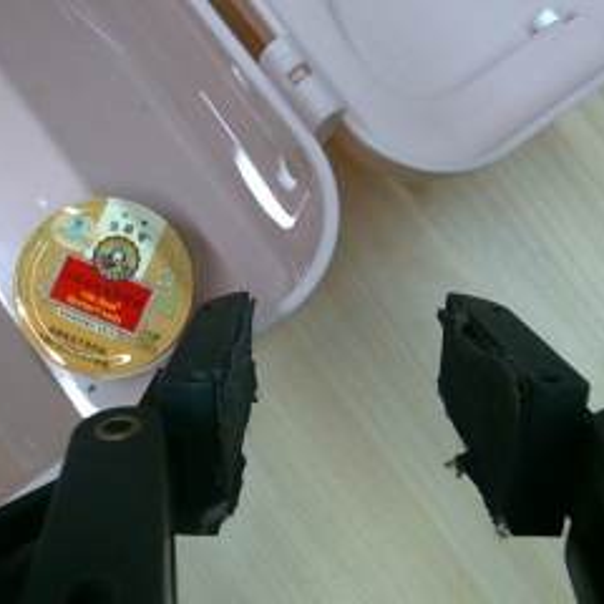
Is the round gold candy tin near <104, 280> narrow enough relative to a 0.1 m gripper opening?
A: Yes B: No
Answer: A
Work out the camera-relative left/right, up/down and forward/back move that takes the round gold candy tin near <104, 280> to the spot where the lid near <456, 74> is.
A: left by 0.118 m, up by 0.054 m and back by 0.061 m B: right by 0.118 m, down by 0.054 m and back by 0.061 m C: right by 0.118 m, up by 0.054 m and back by 0.061 m D: left by 0.118 m, down by 0.054 m and back by 0.061 m
Answer: C
